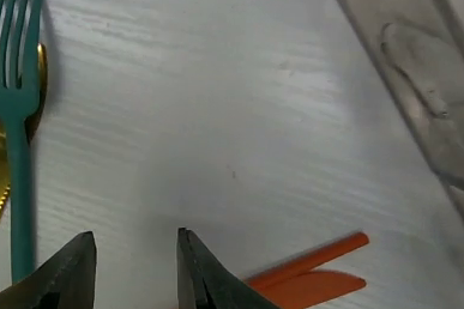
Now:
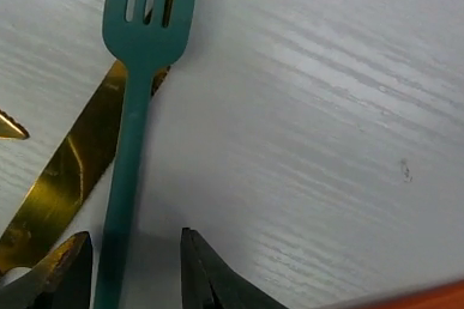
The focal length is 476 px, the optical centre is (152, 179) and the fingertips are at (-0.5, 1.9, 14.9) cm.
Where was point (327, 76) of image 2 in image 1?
[155, 107]
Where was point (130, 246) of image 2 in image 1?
[34, 254]
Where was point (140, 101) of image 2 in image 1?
[18, 143]
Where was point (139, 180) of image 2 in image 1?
[32, 202]
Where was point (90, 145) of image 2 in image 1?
out of view
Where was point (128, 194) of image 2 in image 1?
[26, 214]
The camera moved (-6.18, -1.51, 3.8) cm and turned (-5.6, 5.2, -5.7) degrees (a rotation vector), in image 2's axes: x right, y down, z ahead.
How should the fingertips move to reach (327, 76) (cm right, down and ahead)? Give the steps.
In image 1: (155, 107)
Lens distortion: small
Corrected for the turn = (155, 107) rotated by (5.6, -5.2, 5.7) degrees = (121, 57)
Parallax in x = 121 - 327 = -206 px
Pixels from centre = 121 - 152 = -31 px
Depth = (focal length * move right - pixels from centre * move ahead) / parallax = (476 * (-6.18) - (-31) * 3.8) / (-206) = (-2941.68 - (-117.8)) / (-206) = -2823.88 / (-206) = 13.7 cm
Right of the camera = (x - centre x) * depth / focal length = (327 - 152) * 13.7 / 476 = 5.0 cm
Down from the camera = (y - centre y) * depth / focal length = (76 - 179) * 13.7 / 476 = -3.0 cm
From the fingertips = (right, down, depth) - fingertips = (5.0, -3.0, 13.7) - (-0.5, 1.9, 14.9) = (5.5, -4.9, -1.2) cm
Between the fingers? no
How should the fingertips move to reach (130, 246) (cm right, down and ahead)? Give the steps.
In image 1: (34, 254)
Lens distortion: small
Corrected for the turn = (34, 254) rotated by (5.6, -5.2, 5.7) degrees = (-16, 194)
Parallax in x = -16 - 130 = -146 px
Pixels from centre = -16 - 152 = -168 px
Depth = (focal length * move right - pixels from centre * move ahead) / parallax = (476 * (-6.18) - (-168) * 3.8) / (-146) = (-2941.68 - (-638.4)) / (-146) = -2303.28 / (-146) = 15.8 cm
Right of the camera = (x - centre x) * depth / focal length = (130 - 152) * 15.8 / 476 = -0.7 cm
Down from the camera = (y - centre y) * depth / focal length = (246 - 179) * 15.8 / 476 = 2.2 cm
From the fingertips = (right, down, depth) - fingertips = (-0.7, 2.2, 15.8) - (-0.5, 1.9, 14.9) = (-0.2, 0.3, 0.9) cm
Between the fingers? yes
